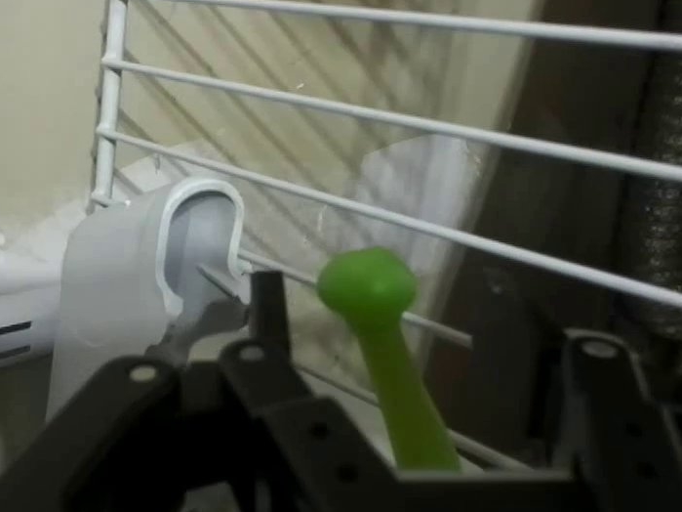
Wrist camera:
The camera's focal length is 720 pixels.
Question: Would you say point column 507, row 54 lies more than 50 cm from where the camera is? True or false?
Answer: True.

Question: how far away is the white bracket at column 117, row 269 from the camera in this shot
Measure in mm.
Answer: 212 mm.

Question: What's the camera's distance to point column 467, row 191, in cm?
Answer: 63.7 cm.

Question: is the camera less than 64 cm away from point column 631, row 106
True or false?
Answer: False.

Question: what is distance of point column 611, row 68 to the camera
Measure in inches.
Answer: 34.6 in.

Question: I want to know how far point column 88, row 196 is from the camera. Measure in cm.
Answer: 29.1 cm.

